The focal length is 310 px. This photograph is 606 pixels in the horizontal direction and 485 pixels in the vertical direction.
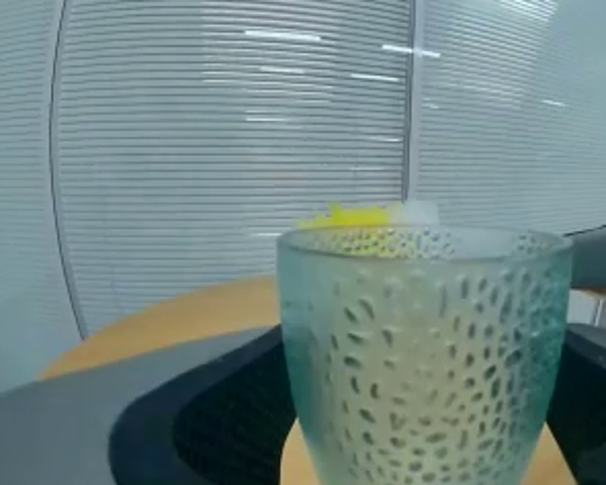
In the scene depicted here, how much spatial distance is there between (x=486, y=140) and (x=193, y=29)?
96.9 centimetres

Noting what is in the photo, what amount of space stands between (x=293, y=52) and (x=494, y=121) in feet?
2.281

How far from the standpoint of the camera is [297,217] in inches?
36.23

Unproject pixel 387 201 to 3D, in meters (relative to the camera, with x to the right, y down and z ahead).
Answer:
(0.255, -0.122, 0.917)

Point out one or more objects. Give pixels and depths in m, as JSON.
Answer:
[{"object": "cup", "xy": [420, 367], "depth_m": 0.056}]

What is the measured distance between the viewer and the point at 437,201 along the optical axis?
0.922 meters

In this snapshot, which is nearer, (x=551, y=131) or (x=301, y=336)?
(x=301, y=336)

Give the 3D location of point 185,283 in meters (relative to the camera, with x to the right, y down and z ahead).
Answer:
(-0.347, 0.124, 0.958)

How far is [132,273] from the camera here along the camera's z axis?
943 mm

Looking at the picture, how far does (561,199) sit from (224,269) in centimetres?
127.0

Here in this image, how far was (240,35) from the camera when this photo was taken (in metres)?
0.757

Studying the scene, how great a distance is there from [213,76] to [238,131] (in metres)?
0.165

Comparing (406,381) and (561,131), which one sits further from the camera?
(561,131)

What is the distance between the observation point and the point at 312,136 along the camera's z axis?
2.782 ft

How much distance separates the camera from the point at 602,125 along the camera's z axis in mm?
841

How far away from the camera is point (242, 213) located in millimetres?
906

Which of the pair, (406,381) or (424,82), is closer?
(406,381)

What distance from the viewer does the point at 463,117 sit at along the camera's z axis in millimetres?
837
